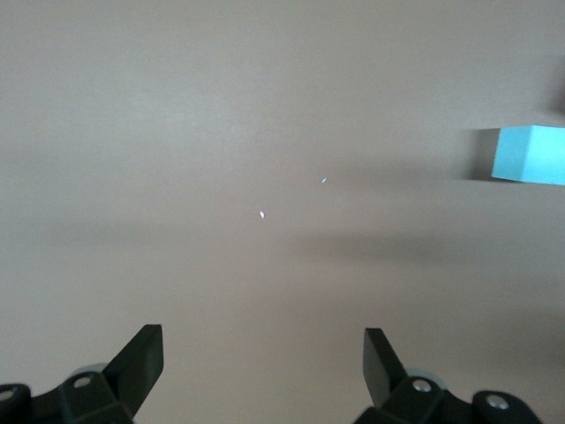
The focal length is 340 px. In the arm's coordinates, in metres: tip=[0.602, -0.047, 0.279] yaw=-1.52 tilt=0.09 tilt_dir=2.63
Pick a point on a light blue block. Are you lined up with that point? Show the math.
Light blue block: pixel (530, 155)
Spot straight below the gripper: (287, 228)
Error right in the picture ~ 0.259 m
Error up in the picture ~ 0.090 m
Picture right, in the arm's axes = (cos(yaw), sin(yaw)) = (cos(-1.52), sin(-1.52)) = (0.051, -0.999)
Picture up, in the arm's axes = (-sin(yaw), cos(yaw)) = (0.999, 0.051)
Move = error right * picture right + error up * picture up = 0.259 * (0.051, -0.999) + 0.090 * (0.999, 0.051) = (0.103, -0.254) m
Goal = tip + move = (0.602, -0.047) + (0.103, -0.254) = (0.705, -0.301) m
Distance to move = sqrt(0.103**2 + (-0.254)**2) = 0.274 m
Lined up (within 0.02 m)? 0.274 >= 0.02, so no
